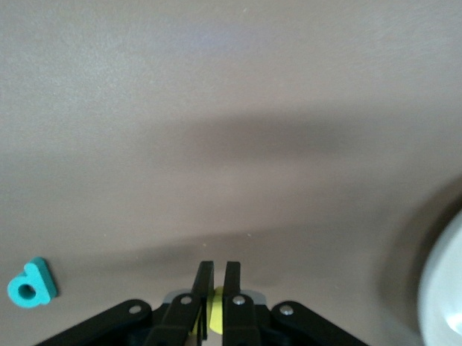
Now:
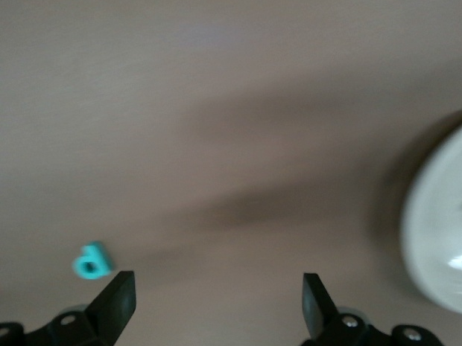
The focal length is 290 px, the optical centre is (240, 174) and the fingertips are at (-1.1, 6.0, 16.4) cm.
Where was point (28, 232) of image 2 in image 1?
out of view
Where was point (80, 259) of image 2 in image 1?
[18, 280]
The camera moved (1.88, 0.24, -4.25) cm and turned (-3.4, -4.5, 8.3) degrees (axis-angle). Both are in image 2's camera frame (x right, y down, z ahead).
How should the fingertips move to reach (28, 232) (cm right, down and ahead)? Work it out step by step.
Match in image 1: out of view, so can't triangulate
Depth by eye ~ 24.3 cm
Right of the camera ~ -18.0 cm
Down from the camera ~ 4.9 cm
From the fingertips = (right, down, depth) - fingertips = (-18.0, 4.9, 24.3) - (-1.1, 6.0, 16.4) = (-16.9, -1.1, 7.9) cm
Between the fingers? no
